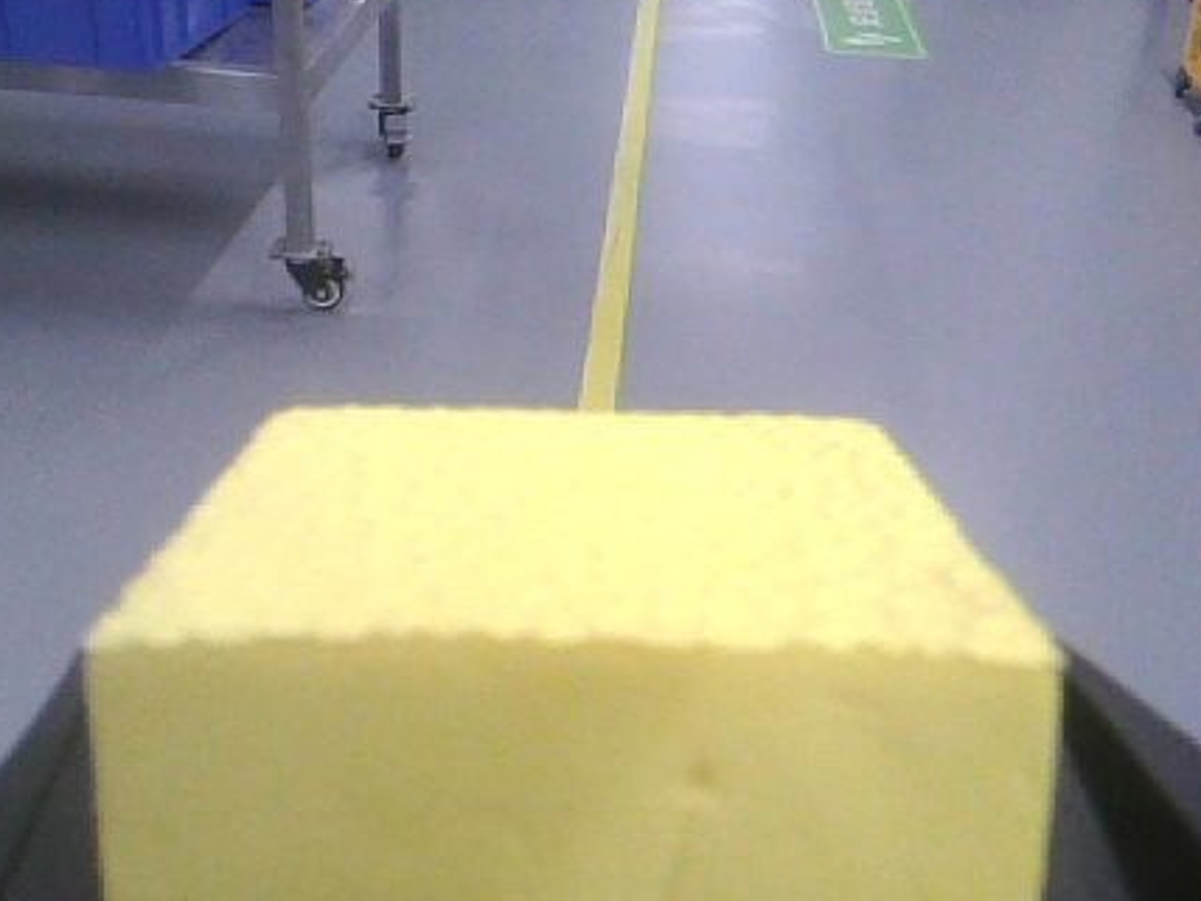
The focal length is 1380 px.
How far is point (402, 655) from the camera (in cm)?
7.2
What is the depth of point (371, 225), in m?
2.494
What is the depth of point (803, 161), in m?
2.847
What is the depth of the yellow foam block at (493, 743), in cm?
7.3
